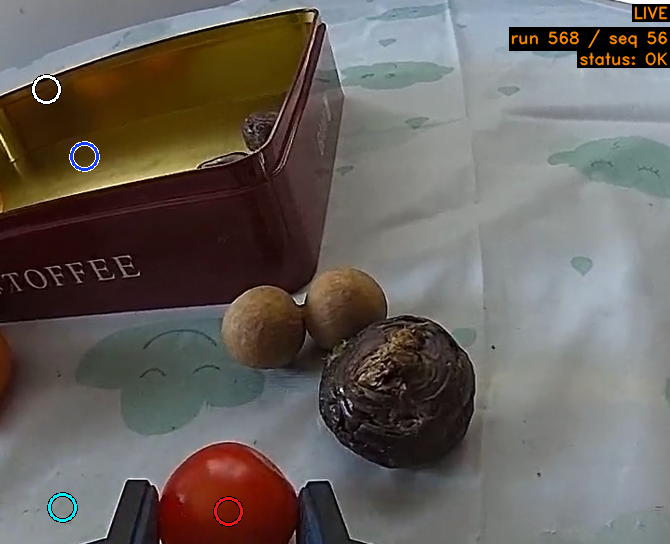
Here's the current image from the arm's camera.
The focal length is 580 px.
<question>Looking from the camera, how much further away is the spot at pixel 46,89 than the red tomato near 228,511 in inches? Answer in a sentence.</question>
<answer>The spot at pixel 46,89 sits 8.9 in further back.</answer>
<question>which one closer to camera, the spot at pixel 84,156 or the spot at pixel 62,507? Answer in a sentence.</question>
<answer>It looks like the spot at pixel 62,507 is nearer.</answer>
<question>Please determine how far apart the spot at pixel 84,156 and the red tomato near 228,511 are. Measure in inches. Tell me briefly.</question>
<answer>Approximately 11.2 in.</answer>
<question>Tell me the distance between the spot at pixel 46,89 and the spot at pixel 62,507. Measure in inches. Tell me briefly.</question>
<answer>Approximately 11.3 in.</answer>
